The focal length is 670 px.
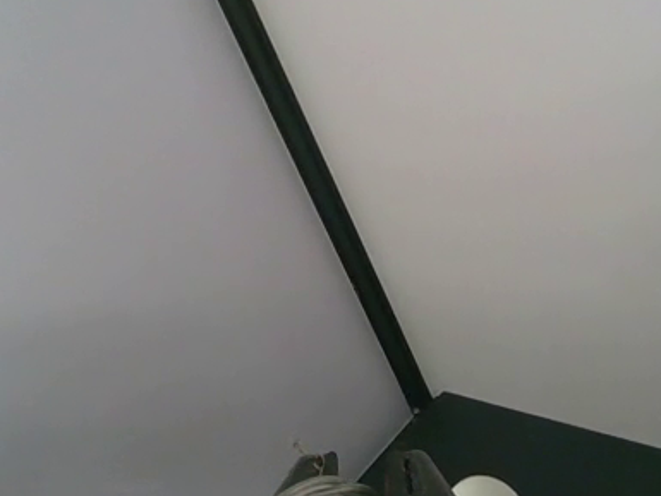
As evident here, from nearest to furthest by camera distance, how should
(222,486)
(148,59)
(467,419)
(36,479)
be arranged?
(36,479), (148,59), (222,486), (467,419)

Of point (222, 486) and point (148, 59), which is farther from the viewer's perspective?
point (222, 486)

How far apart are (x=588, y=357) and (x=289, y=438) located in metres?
0.414

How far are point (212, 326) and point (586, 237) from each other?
1.498 ft

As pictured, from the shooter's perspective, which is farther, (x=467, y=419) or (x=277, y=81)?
(x=467, y=419)

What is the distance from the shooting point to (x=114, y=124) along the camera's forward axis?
76.0cm

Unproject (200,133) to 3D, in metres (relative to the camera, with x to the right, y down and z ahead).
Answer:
(-0.160, -0.141, 0.830)

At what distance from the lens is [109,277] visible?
0.764 metres

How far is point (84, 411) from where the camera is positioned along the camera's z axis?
0.751 m

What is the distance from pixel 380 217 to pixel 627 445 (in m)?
0.419

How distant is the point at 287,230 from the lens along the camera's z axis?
92.0 cm

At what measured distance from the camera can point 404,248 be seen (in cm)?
90.6

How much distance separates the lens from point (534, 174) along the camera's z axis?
682 mm

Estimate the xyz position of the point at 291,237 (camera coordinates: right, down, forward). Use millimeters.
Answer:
(-54, -14, 923)

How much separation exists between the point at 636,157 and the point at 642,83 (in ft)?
0.234

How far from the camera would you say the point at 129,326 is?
781 mm

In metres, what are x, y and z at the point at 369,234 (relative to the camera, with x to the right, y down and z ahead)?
(0.056, -0.019, 0.943)

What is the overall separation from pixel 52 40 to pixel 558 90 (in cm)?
51.9

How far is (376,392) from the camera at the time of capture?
3.404ft

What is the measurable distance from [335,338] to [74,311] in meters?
0.381

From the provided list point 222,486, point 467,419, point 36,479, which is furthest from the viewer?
point 467,419

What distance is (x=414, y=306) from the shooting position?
968 mm

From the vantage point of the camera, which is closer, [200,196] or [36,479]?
[36,479]
